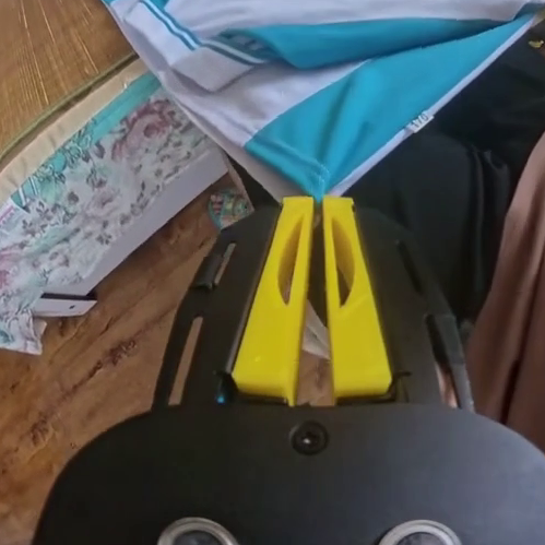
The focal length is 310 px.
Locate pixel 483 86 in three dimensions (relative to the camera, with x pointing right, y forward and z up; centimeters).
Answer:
(24.0, 25.2, 20.3)

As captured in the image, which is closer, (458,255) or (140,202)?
(458,255)

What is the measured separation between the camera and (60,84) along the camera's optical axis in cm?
37.5

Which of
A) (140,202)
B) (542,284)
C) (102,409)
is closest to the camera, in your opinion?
(542,284)

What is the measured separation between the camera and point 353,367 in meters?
0.069

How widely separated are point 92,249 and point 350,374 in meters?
0.708

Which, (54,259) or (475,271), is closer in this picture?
(475,271)

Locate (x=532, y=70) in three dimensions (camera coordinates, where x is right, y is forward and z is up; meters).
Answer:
(0.304, 0.220, 0.222)

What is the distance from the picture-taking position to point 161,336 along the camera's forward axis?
96.7 cm

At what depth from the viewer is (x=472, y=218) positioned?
0.747 feet

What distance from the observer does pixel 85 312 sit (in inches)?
38.92

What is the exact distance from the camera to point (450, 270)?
0.229 meters

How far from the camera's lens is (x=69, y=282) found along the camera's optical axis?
638mm

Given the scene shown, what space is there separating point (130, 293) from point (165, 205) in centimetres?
36.3

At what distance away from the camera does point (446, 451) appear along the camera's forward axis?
0.158ft

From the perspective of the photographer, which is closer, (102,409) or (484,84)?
(484,84)

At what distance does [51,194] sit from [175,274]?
571mm

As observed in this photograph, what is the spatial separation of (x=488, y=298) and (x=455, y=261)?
1.65 inches

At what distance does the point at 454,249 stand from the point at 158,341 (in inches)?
36.60

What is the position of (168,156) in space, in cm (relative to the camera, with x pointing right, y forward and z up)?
(-21.2, 56.8, 21.7)

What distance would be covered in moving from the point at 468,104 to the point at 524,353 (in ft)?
0.896

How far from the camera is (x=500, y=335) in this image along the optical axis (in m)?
0.194

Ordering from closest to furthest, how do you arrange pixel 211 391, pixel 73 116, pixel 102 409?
pixel 211 391, pixel 73 116, pixel 102 409
